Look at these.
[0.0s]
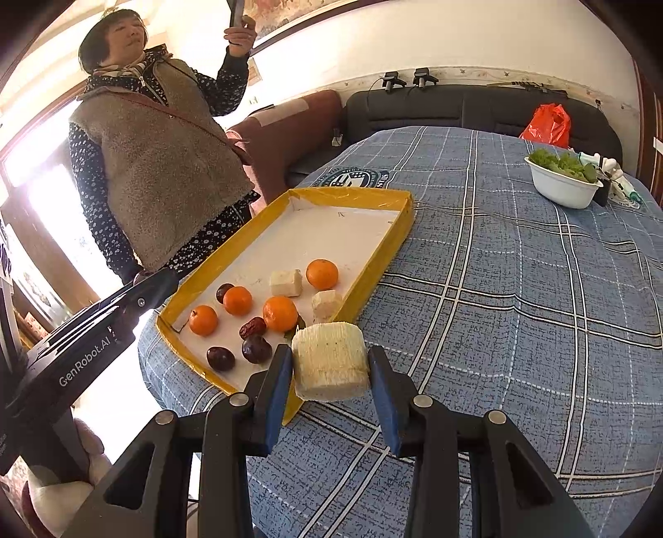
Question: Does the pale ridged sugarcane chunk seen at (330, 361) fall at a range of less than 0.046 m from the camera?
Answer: No

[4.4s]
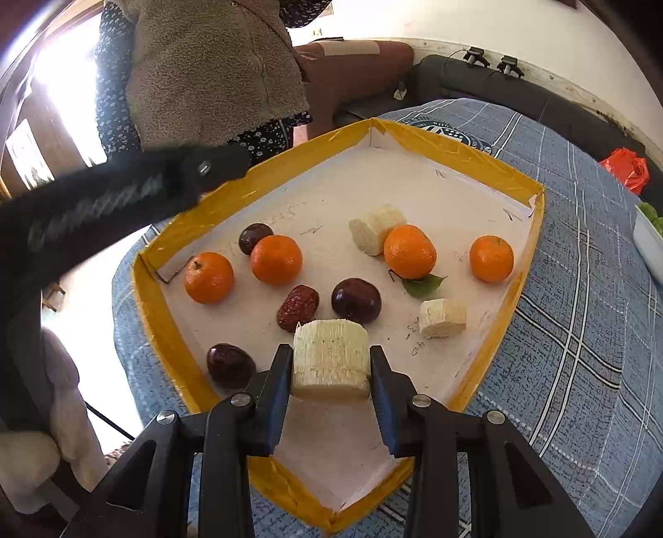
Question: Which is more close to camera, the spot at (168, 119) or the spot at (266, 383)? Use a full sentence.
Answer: From the camera's viewpoint, the closer of the spot at (168, 119) and the spot at (266, 383) is the spot at (266, 383).

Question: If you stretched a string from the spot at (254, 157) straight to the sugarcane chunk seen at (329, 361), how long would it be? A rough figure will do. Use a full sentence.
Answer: A straight line from the spot at (254, 157) to the sugarcane chunk seen at (329, 361) would be 0.45 m long.

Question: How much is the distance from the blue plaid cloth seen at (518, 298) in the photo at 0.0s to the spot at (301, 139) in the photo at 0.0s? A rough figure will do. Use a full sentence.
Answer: Taking depth into account, the blue plaid cloth seen at (518, 298) in the photo at 0.0s and the spot at (301, 139) in the photo at 0.0s are 1.58 m apart.

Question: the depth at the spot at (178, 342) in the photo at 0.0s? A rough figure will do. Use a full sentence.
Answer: The scene depth at the spot at (178, 342) in the photo at 0.0s is 0.27 m.

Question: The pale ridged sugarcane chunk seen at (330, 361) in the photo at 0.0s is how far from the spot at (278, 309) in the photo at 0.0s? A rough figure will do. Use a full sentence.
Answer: The real-world distance between the spot at (278, 309) in the photo at 0.0s and the pale ridged sugarcane chunk seen at (330, 361) in the photo at 0.0s is approximately 0.15 m.

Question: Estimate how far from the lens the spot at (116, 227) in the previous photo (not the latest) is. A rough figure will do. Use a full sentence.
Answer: The depth of the spot at (116, 227) in the previous photo (not the latest) is 0.47 m.

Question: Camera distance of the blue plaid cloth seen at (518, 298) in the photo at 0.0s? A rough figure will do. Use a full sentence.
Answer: The blue plaid cloth seen at (518, 298) in the photo at 0.0s appears at a camera distance of 0.20 m.

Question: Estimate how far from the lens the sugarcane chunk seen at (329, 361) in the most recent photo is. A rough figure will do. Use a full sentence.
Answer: The camera is separated from the sugarcane chunk seen at (329, 361) in the most recent photo by 0.10 m.

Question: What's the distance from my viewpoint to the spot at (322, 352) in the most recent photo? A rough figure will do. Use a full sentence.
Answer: The spot at (322, 352) in the most recent photo has a depth from the camera of 0.10 m.

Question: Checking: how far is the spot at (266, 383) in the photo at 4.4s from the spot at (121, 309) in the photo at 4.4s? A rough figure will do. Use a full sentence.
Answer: The spot at (266, 383) in the photo at 4.4s and the spot at (121, 309) in the photo at 4.4s are 0.19 m apart.

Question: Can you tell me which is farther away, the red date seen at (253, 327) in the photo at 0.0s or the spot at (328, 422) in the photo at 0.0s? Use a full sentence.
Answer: Seen from the camera, of the red date seen at (253, 327) in the photo at 0.0s and the spot at (328, 422) in the photo at 0.0s the further one is the red date seen at (253, 327) in the photo at 0.0s.

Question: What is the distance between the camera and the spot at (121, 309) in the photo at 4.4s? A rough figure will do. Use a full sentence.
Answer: The spot at (121, 309) in the photo at 4.4s lies at roughly 0.17 m from the camera.

